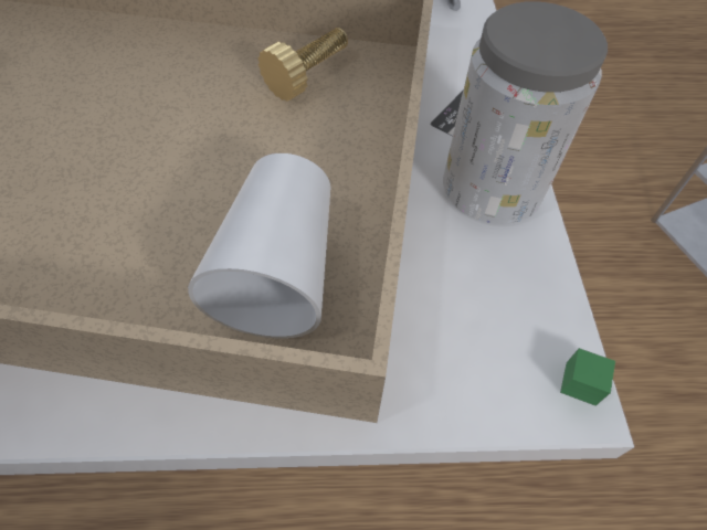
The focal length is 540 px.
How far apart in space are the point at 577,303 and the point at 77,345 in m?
0.33

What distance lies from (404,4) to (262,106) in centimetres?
17.1

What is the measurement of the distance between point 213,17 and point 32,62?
181 millimetres

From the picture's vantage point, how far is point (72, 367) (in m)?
0.34

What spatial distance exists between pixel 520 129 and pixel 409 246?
0.12 meters

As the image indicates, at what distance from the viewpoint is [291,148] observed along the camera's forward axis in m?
0.47

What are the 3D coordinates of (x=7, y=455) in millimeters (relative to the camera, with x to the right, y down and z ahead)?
(-207, 114, 323)

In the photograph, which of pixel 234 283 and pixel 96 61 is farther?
pixel 96 61

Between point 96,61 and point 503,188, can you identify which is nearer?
point 503,188

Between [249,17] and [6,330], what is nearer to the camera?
[6,330]

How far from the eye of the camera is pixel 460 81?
1.740 feet

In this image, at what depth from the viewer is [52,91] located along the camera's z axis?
1.652 ft

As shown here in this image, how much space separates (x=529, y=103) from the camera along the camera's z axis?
32.8 cm

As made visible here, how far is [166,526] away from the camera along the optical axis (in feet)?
3.47

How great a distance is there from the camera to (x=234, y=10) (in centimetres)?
55.2

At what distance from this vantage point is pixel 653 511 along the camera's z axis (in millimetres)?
1093

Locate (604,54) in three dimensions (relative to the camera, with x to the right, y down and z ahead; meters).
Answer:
(0.151, -0.127, 0.325)
